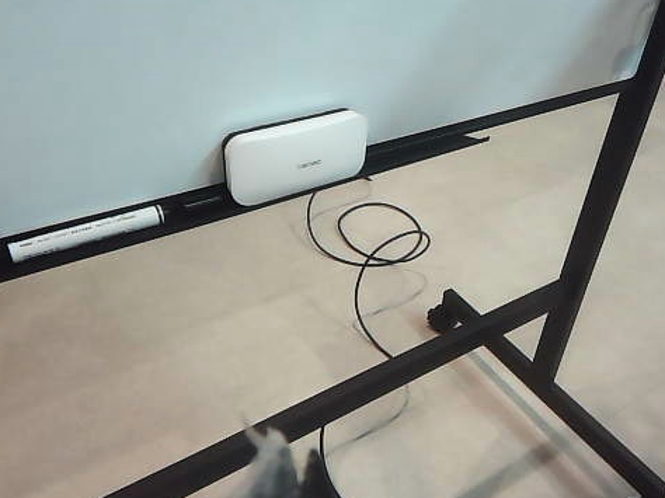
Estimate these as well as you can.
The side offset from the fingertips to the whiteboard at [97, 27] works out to 16.4 centimeters left.
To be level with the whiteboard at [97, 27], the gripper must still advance 36.0 centimeters.
